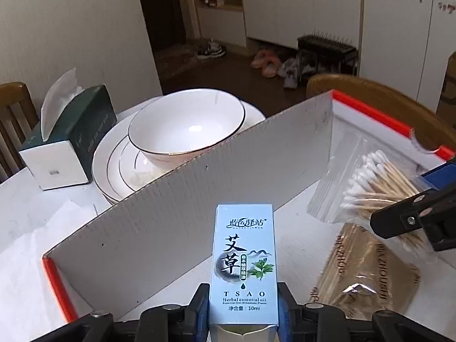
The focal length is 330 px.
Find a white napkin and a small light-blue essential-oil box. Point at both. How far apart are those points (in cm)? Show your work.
White napkin: at (23, 309), depth ≈ 27.2 cm
Small light-blue essential-oil box: at (244, 274), depth ≈ 14.2 cm
Offset in the image plane ≈ 23.7 cm
Depth offset = 27.2 − 14.2 = 13.0 cm
Distance = √(offset in the image plane² + depth offset²) = √(23.7² + 13.0²) = 27.0 cm
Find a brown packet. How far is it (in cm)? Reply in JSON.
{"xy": [363, 280], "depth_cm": 21.6}
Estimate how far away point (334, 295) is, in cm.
22.0
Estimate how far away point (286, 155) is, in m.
0.29
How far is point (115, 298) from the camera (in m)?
0.25
